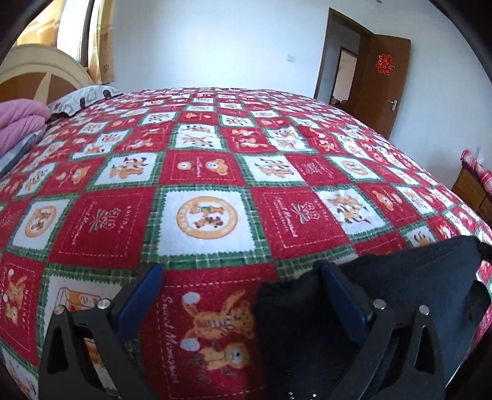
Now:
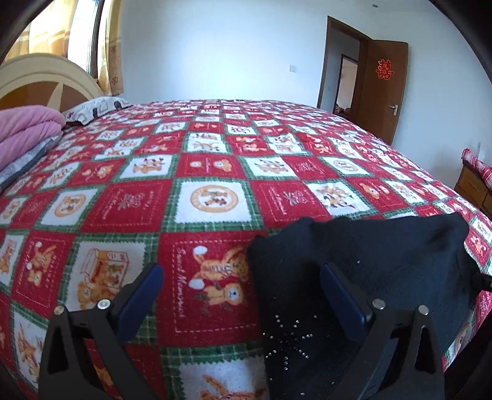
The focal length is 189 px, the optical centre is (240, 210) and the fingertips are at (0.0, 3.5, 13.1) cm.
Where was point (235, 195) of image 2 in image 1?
[233, 211]
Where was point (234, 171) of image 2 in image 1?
[231, 175]
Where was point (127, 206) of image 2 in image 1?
[99, 226]
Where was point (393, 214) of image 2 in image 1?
[408, 230]
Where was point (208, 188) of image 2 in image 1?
[199, 201]
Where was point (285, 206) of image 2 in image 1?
[295, 225]
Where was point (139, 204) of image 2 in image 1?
[114, 224]
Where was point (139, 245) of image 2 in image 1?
[114, 287]
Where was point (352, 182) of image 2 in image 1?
[365, 189]
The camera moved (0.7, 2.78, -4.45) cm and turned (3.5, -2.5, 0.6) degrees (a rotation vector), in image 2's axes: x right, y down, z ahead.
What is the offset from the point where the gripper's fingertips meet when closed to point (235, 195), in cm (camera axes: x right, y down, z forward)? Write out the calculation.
In image 1: (233, 211)
Lens distortion: small
With the camera's turn undone = (233, 211) rotated by (-3.5, 2.5, -0.6) degrees = (241, 223)
Parallax in y = 223 - 195 = 28 px
Pixels from centre = 223 - 210 = 13 px
Depth = (focal length * move down - pixels from centre * move ahead) / parallax = (189 * 2.78 - 13 * (-4.45)) / 28 = (525.42 - (-57.85)) / 28 = 583.27 / 28 = 20.8 cm
Right of the camera = (x - centre x) * depth / focal length = (235 - 240) * 20.8 / 189 = -0.6 cm
Down from the camera = (y - centre y) * depth / focal length = (195 - 210) * 20.8 / 189 = -1.7 cm
From the fingertips = (right, down, depth) - fingertips = (-0.6, -1.7, 20.8) - (0.0, 3.5, 13.1) = (-0.6, -5.2, 7.7) cm
Between the fingers? no
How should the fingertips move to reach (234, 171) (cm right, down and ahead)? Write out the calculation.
In image 1: (231, 175)
Lens distortion: small
With the camera's turn undone = (231, 175) rotated by (-3.5, 2.5, -0.6) degrees = (239, 187)
Parallax in y = 187 - 171 = 16 px
Pixels from centre = 187 - 210 = -23 px
Depth = (focal length * move down - pixels from centre * move ahead) / parallax = (189 * 2.78 - (-23) * (-4.45)) / 16 = (525.42 - 102.35) / 16 = 423.07 / 16 = 26.4 cm
Right of the camera = (x - centre x) * depth / focal length = (234 - 240) * 26.4 / 189 = -0.8 cm
Down from the camera = (y - centre y) * depth / focal length = (171 - 210) * 26.4 / 189 = -5.4 cm
From the fingertips = (right, down, depth) - fingertips = (-0.8, -5.4, 26.4) - (0.0, 3.5, 13.1) = (-0.8, -8.9, 13.3) cm
Between the fingers? no
